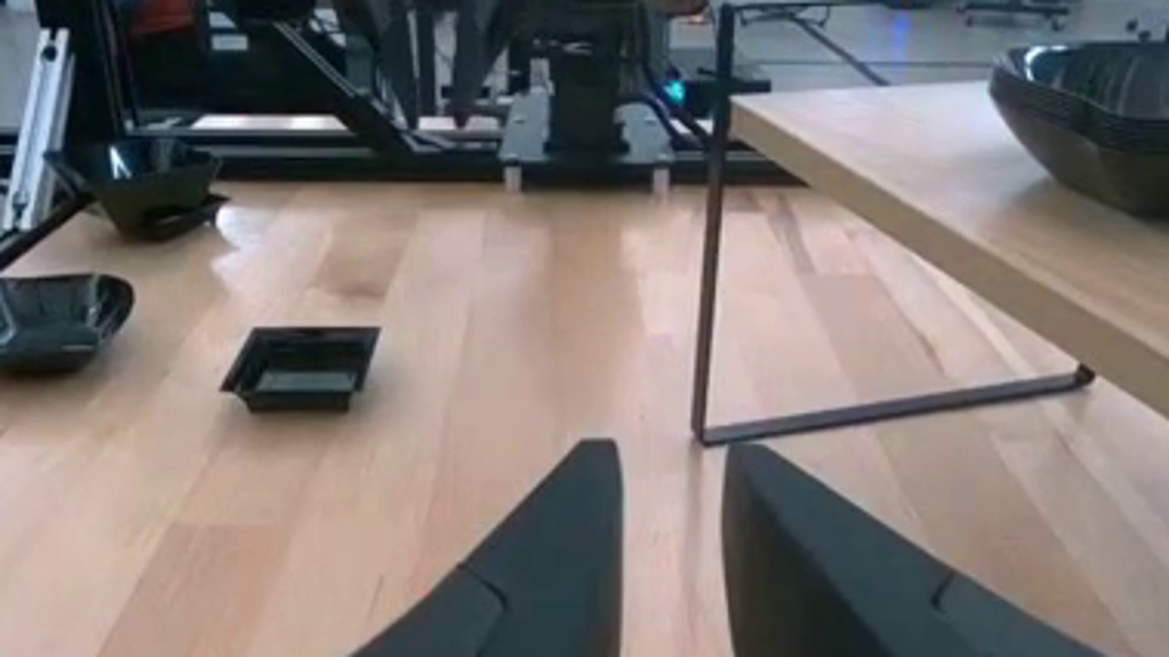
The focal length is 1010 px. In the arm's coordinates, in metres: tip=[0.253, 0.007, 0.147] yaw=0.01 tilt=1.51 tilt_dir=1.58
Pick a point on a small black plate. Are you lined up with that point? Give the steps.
Small black plate: at (303, 365)
Going straight down, the gripper lands: below the picture
Gap right in the picture ≈ -0.154 m
Gap up in the picture ≈ 0.378 m
Picture right, in the arm's axes = (cos(yaw), sin(yaw)) = (cos(0.01), sin(0.01)) = (1.000, 0.010)
Picture up, in the arm's axes = (-sin(yaw), cos(yaw)) = (-0.010, 1.000)
Move = gap right × picture right + gap up × picture up = -0.154 × (1.000, 0.010) + 0.378 × (-0.010, 1.000) = (-0.158, 0.376) m
New position = tip + move = (0.253, 0.007) + (-0.158, 0.376) = (0.095, 0.383) m
Length of the move = √((-0.158)² + 0.376²) = 0.408 m
Lined up (within 0.02 m)? 0.408 ≥ 0.02, so no
